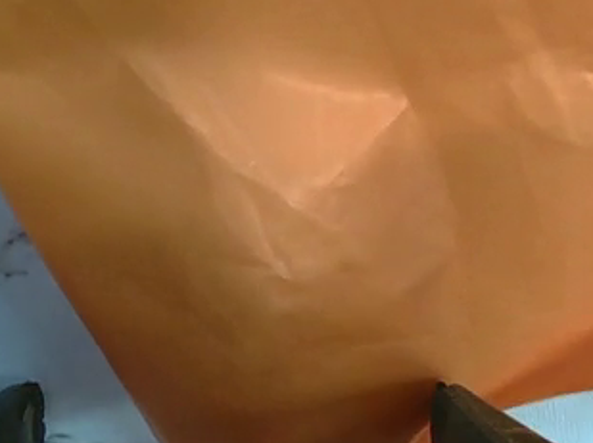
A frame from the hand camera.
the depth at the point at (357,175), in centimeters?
11 cm
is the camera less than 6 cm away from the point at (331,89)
no
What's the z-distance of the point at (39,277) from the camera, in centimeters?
14 cm
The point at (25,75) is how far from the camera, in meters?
0.10 m
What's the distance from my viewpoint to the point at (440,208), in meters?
0.12 m
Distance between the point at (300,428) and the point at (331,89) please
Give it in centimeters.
6 cm
